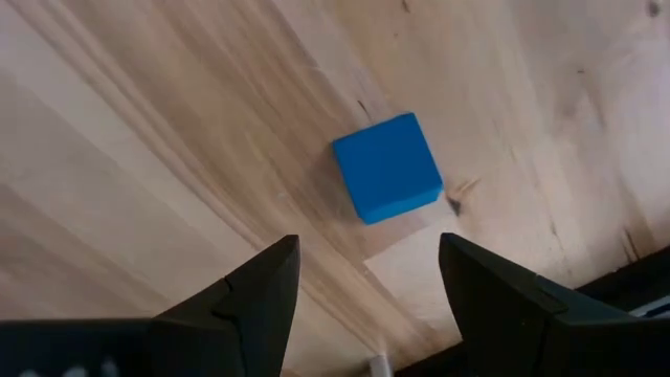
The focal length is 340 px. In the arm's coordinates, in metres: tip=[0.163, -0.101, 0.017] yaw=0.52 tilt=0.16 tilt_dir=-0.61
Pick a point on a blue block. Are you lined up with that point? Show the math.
Blue block: at (382, 153)
Going straight down, the gripper lands at: (368, 222)
Offset right in the picture ≈ 0.005 m
Offset up in the picture ≈ 0.023 m
Picture right, in the arm's axes = (cos(yaw), sin(yaw)) = (cos(0.52), sin(0.52)) = (0.868, 0.497)
Picture up, in the arm's axes = (-sin(yaw), cos(yaw)) = (-0.497, 0.868)
Move = offset right · picture right + offset up · picture up = 0.005 · (0.868, 0.497) + 0.023 · (-0.497, 0.868) = (-0.007, 0.022) m
New position = tip + move = (0.163, -0.101) + (-0.007, 0.022) = (0.156, -0.079) m
Distance to move = √((-0.007)² + 0.022²) = 0.023 m
Lined up (within 0.02 m)? 0.023 ≥ 0.02, so no
